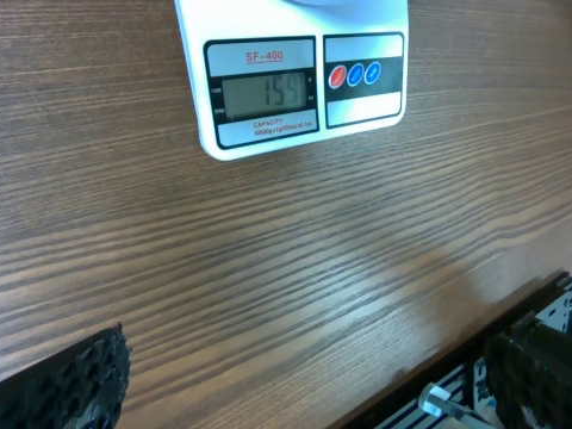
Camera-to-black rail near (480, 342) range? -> Looks like 16.3 in.
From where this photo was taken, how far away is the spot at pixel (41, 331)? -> Approximately 8.0 in.
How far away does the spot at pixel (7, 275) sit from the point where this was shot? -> 7.5 in, roughly.
